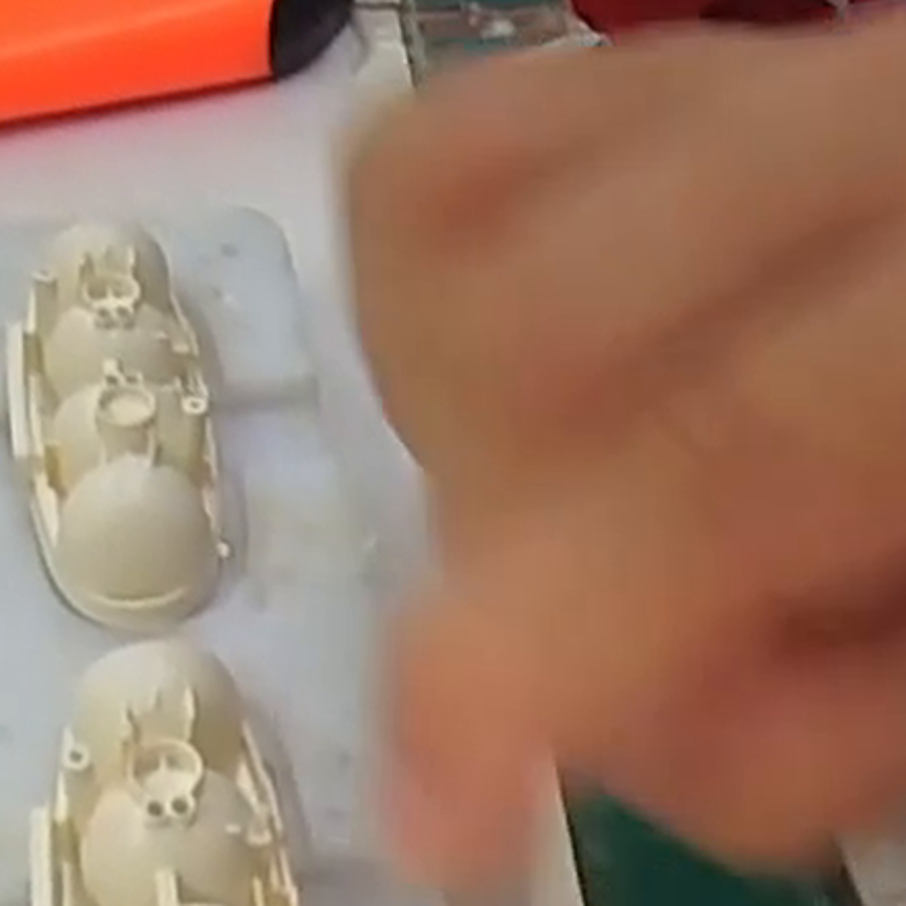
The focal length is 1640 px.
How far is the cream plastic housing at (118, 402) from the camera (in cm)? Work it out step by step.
Edges: (82, 222), (143, 630)
Actual size ≈ 5.2 cm
Size in the image = √((143 − 82)² + (630 − 222)²) = 413 px
Distance = focal length × actual size ÷ size in the image = 1640 × 5.2 ÷ 413 = 20.6 cm
